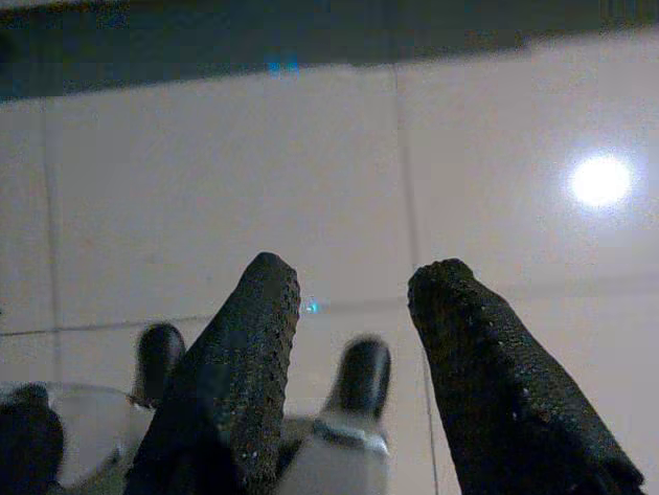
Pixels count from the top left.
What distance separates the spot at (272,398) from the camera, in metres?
About 0.070 metres
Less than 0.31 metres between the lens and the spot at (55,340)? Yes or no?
No
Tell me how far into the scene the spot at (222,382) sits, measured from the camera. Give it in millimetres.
About 62 millimetres
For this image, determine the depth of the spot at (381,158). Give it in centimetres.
About 64.7 centimetres
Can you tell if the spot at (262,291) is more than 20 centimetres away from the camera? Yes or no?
No
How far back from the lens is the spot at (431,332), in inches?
About 3.6 inches
